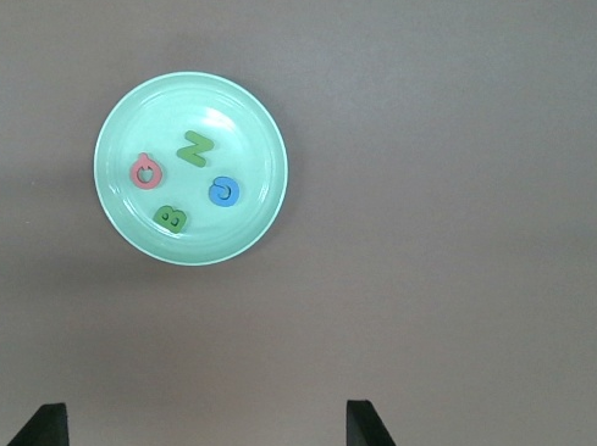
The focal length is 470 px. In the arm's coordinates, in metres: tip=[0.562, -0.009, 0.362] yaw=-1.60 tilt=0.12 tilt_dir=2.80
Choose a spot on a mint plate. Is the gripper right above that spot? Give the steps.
Mint plate: pixel (189, 168)
Where the gripper would land: (237, 217)
Offset right in the picture: about -0.051 m
Offset up in the picture: about 0.053 m
Picture right, in the arm's axes = (cos(yaw), sin(yaw)) = (cos(-1.60), sin(-1.60)) = (-0.029, -1.000)
Picture up, in the arm's axes = (-sin(yaw), cos(yaw)) = (1.000, -0.029)
Move = offset right * picture right + offset up * picture up = -0.051 * (-0.029, -1.000) + 0.053 * (1.000, -0.029) = (0.054, 0.049) m
New position = tip + move = (0.562, -0.009) + (0.054, 0.049) = (0.616, 0.040) m
Length of the move = sqrt(0.054^2 + 0.049^2) = 0.073 m
Lined up (within 0.02 m)? 0.073 >= 0.02, so no
